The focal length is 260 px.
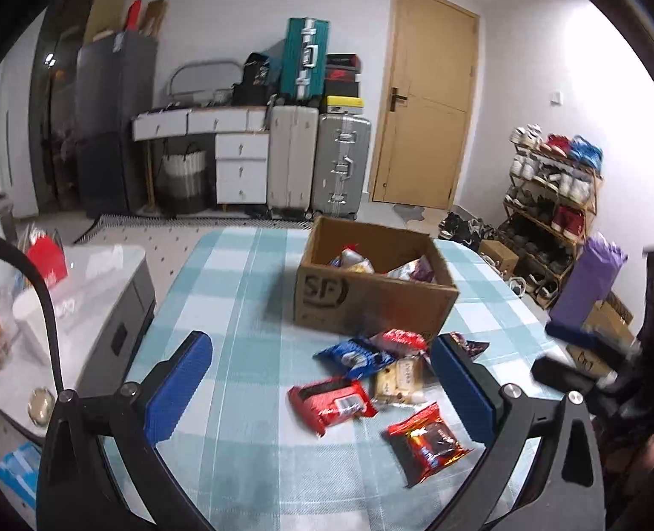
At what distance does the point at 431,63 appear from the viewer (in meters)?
2.371

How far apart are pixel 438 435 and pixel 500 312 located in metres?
0.396

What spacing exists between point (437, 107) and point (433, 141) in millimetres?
497

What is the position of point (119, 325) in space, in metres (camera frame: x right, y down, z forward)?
(-0.546, 0.163, 0.514)

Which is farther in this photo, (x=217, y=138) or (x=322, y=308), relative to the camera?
(x=217, y=138)

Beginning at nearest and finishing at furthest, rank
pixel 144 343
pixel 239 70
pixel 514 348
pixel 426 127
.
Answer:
pixel 144 343 → pixel 514 348 → pixel 239 70 → pixel 426 127

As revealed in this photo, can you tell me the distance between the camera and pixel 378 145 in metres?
2.919

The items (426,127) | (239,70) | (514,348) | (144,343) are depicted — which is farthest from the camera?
(426,127)

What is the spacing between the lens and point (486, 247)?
6.227ft

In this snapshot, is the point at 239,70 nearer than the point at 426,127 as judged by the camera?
Yes

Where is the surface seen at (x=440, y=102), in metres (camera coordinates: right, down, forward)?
(1.490, -2.116, 2.696)

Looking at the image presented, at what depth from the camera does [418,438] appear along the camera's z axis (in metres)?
0.254

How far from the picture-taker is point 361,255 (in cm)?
55.5

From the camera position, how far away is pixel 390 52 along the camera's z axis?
225.5 centimetres

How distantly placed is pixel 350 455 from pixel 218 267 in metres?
0.455

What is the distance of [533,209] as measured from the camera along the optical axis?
5.529 ft

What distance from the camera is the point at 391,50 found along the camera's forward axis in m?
2.243

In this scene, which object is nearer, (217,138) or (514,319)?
(514,319)

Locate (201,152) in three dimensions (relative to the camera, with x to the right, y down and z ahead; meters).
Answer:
(-1.067, -0.952, 1.891)

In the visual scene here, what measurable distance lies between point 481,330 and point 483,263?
0.352 metres

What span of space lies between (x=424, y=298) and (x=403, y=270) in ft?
0.289

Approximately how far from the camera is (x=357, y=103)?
2.034 metres

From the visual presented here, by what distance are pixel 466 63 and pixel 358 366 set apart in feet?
13.158
